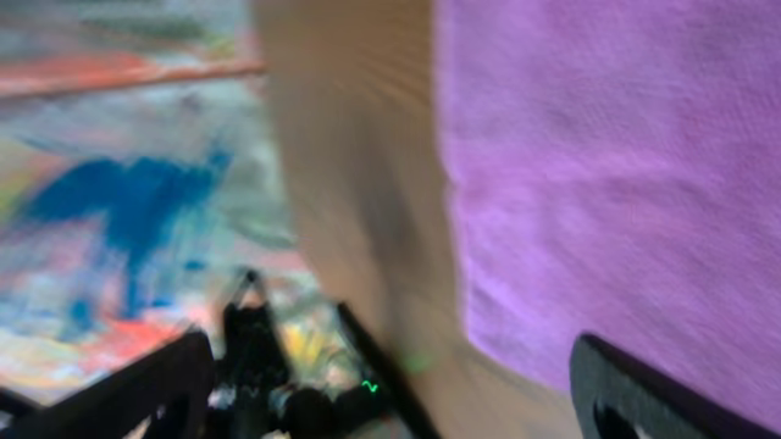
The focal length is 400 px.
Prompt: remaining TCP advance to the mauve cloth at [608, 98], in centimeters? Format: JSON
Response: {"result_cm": 9.9}

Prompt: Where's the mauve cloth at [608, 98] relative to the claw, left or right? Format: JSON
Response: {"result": "right"}

